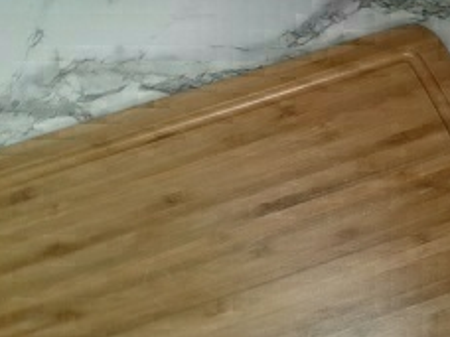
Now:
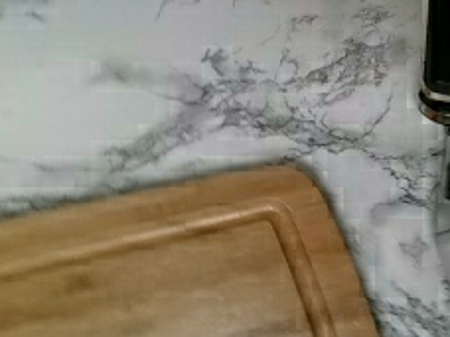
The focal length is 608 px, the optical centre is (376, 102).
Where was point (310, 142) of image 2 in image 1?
[424, 12]
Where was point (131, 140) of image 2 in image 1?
[298, 25]
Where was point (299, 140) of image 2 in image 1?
[415, 12]
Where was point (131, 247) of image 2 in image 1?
[316, 88]
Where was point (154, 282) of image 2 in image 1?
[336, 109]
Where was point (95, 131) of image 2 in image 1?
[271, 21]
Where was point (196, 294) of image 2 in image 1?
[365, 114]
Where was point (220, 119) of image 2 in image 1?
[356, 3]
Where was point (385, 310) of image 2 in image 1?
out of view
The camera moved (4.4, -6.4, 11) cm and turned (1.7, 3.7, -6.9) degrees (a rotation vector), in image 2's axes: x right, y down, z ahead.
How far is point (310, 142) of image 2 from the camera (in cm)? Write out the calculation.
Same point in image 1: (424, 12)
Lens distortion: small
With the camera's turn undone = (424, 12) rotated by (-1.7, -3.7, 6.9) degrees = (394, 35)
Parallax in y = 35 − 142 = -107 px
Pixels from centre = 35 − 102 = -67 px
Depth = (focal length × move down − pixels from centre × move ahead) / parallax = (608 × (-6.4) − (-67) × 11) / (-107) = (-3891.2 − (-737)) / (-107) = -3154.2 / (-107) = 29.5 cm
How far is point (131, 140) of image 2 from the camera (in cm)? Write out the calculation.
Same point in image 1: (298, 25)
Lens distortion: small
With the camera's turn undone = (298, 25) rotated by (-1.7, -3.7, 6.9) degrees = (267, 31)
Parallax in x = 267 − 131 = 136 px
Pixels from centre = 267 − 376 = -109 px
Depth = (focal length × move right − pixels from centre × move ahead) / parallax = (608 × 4.4 − (-109) × 11) / 136 = (2675.2 − (-1199)) / 136 = 3874.2 / 136 = 28.5 cm
